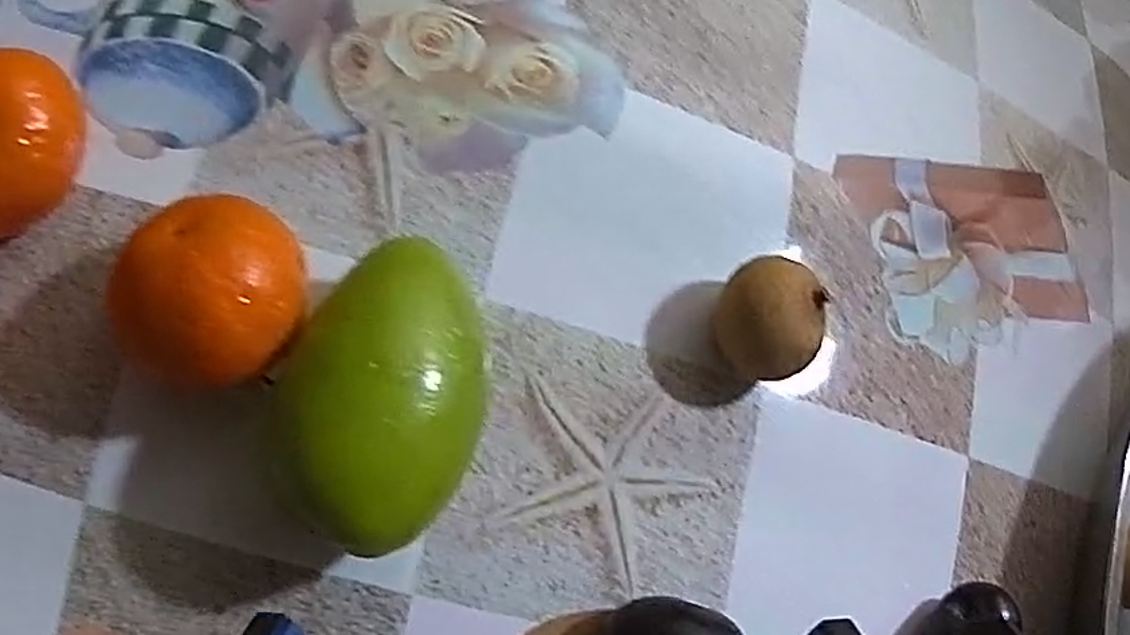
Suppose something hits the green mango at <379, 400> on the side opposite the small brown fruit at <766, 322>. Does the green mango move right or left in the image?
A) left B) right
B
To widen the gap between the green mango and the small brown fruit at <766, 322> by moving only the green mango, should it be shoved right or left in the image?
A) left B) right
A
